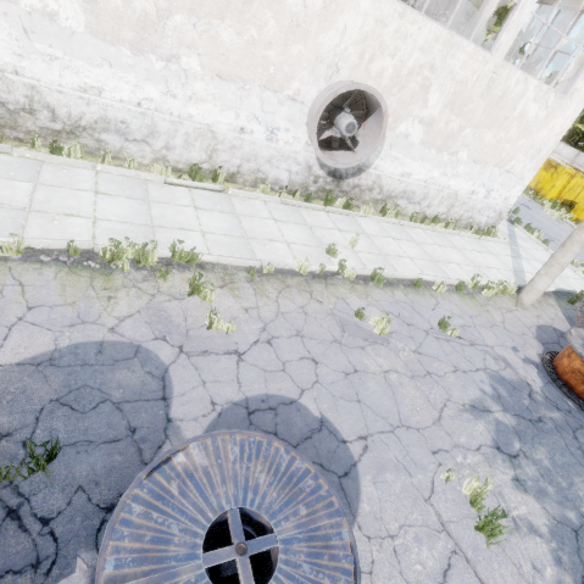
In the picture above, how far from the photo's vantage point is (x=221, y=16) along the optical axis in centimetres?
810

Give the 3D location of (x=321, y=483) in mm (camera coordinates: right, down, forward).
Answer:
(300, 1881, 3924)

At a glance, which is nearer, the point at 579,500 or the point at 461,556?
the point at 461,556

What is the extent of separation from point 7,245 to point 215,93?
5.61 m

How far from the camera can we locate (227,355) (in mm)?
5959

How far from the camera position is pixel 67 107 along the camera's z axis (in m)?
8.40

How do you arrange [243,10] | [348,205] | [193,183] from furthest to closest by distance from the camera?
[348,205]
[193,183]
[243,10]

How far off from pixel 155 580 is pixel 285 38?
32.2 ft

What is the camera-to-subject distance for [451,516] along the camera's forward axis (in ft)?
16.7

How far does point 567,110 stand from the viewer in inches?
505

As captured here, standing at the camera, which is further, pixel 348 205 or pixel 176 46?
pixel 348 205

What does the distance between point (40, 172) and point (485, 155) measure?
12983mm

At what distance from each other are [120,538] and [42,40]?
8748 mm

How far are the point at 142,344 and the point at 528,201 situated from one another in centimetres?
2744

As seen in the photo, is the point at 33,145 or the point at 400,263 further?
the point at 400,263

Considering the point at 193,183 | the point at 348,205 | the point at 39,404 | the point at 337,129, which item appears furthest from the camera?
the point at 348,205

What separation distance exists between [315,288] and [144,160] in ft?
17.6

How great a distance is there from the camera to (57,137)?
27.6ft

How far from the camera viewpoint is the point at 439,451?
19.4 ft

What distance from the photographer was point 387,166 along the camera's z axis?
12.0 meters

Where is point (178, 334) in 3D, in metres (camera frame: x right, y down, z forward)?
(-1.66, 0.62, 5.91)

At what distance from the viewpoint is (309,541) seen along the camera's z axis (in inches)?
136

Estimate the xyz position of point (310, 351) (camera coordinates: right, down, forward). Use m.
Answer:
(0.33, 1.00, 6.64)
